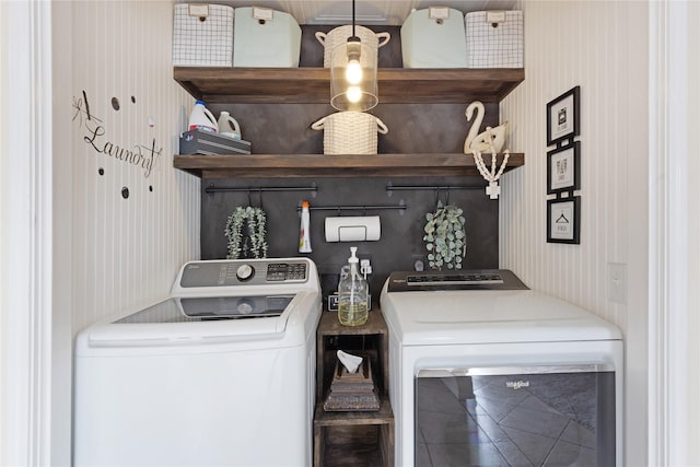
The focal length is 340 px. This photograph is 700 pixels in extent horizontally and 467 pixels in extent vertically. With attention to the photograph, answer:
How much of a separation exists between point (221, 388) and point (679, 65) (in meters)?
1.55

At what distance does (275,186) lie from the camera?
2.05 m

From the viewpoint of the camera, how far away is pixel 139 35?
1.40 metres

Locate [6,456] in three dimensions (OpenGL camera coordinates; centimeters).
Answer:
(-87, -56, -86)

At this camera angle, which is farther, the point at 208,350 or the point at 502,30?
the point at 502,30

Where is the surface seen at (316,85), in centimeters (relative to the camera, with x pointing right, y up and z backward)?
(-18, 80, -186)

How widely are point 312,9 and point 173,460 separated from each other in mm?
2105

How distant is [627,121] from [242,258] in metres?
1.84

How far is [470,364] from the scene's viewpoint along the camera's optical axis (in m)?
1.13

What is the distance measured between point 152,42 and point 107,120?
55 centimetres

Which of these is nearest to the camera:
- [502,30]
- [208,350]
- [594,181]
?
[208,350]

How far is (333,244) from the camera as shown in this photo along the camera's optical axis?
2074 millimetres

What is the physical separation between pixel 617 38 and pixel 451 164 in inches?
29.6

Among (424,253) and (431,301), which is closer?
(431,301)

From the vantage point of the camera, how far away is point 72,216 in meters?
1.02

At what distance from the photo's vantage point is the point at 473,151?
175 cm

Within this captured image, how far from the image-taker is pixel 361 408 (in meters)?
1.35

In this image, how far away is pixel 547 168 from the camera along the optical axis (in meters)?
1.55

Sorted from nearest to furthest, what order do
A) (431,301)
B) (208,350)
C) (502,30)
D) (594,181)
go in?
(208,350), (594,181), (431,301), (502,30)

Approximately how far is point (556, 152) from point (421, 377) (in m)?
1.11

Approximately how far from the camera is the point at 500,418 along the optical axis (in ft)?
3.70

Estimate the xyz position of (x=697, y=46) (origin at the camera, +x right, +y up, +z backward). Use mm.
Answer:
(922, 497, -906)

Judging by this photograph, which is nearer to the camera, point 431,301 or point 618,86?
point 618,86
